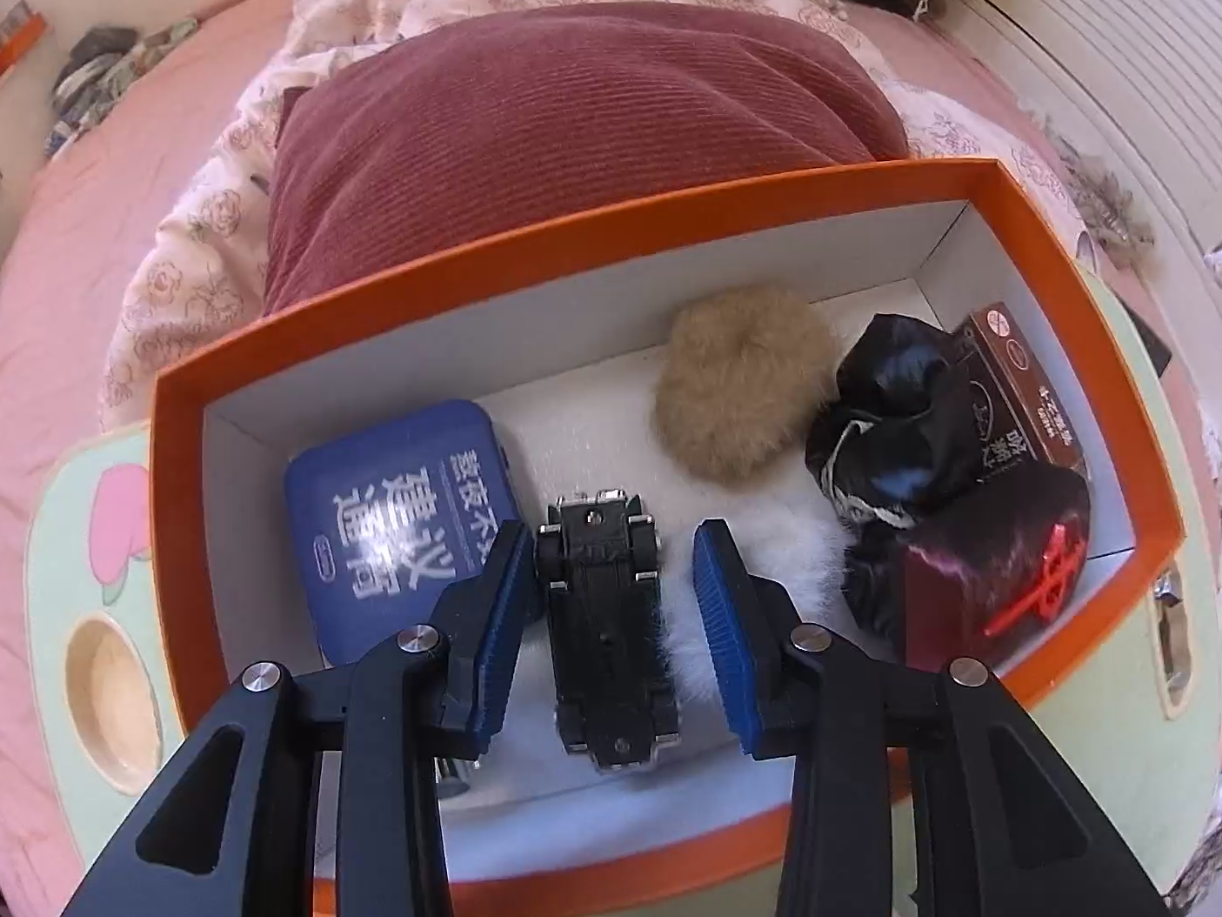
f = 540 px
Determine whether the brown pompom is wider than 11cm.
No
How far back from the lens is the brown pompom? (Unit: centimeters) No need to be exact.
About 14cm.
